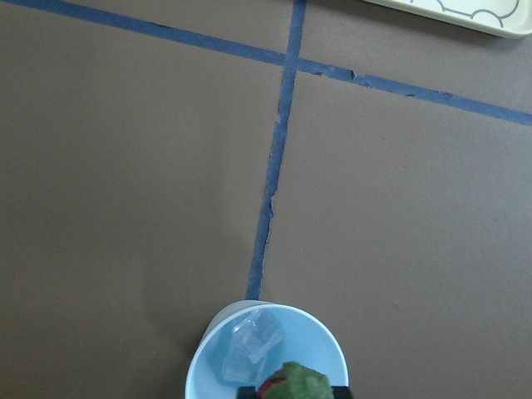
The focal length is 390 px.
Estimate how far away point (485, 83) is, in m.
0.314
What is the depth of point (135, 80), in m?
0.265
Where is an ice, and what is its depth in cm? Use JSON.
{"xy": [255, 332], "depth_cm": 25.9}
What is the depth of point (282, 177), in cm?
27.7
